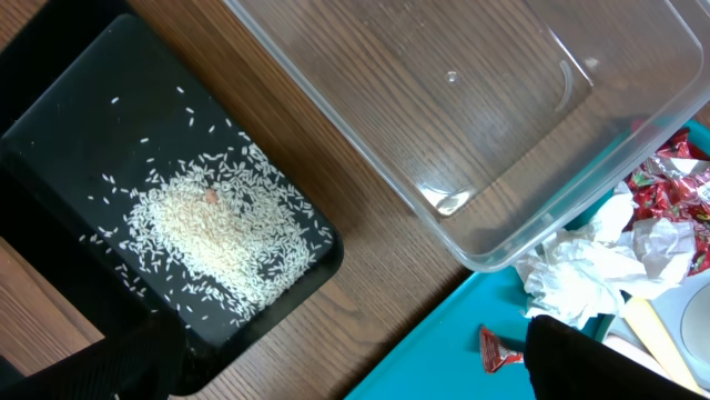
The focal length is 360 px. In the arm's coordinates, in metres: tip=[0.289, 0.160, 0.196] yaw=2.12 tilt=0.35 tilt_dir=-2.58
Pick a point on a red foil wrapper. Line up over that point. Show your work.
Red foil wrapper: at (669, 182)
Where the gripper would land: (354, 216)
Offset right in the picture ≈ 0.225 m
Offset up in the picture ≈ 0.033 m
Picture right, in the arm's axes = (cos(yaw), sin(yaw)) = (cos(2.12), sin(2.12)) = (-0.522, 0.853)
Picture up, in the arm's axes = (-sin(yaw), cos(yaw)) = (-0.853, -0.522)
Move = offset right × picture right + offset up × picture up = 0.225 × (-0.522, 0.853) + 0.033 × (-0.853, -0.522) = (-0.146, 0.175) m
New position = tip + move = (0.289, 0.160) + (-0.146, 0.175) = (0.143, 0.335) m
Length of the move = √((-0.146)² + 0.175²) = 0.228 m
Lined up before the move (within 0.02 m)? 0.228 ≥ 0.02, so no
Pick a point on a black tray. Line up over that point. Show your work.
Black tray: at (72, 140)
Where the gripper would land: (354, 216)
Offset right in the picture ≈ -0.231 m
Offset up in the picture ≈ 0.059 m
Picture right, in the arm's axes = (cos(yaw), sin(yaw)) = (cos(2.12), sin(2.12)) = (-0.522, 0.853)
Picture up, in the arm's axes = (-sin(yaw), cos(yaw)) = (-0.853, -0.522)
Move = offset right × picture right + offset up × picture up = -0.231 × (-0.522, 0.853) + 0.059 × (-0.853, -0.522) = (0.070, -0.228) m
New position = tip + move = (0.289, 0.160) + (0.070, -0.228) = (0.359, -0.068) m
Length of the move = √(0.070² + (-0.228)²) = 0.239 m
Lined up before the move (within 0.02 m)? 0.239 ≥ 0.02, so no
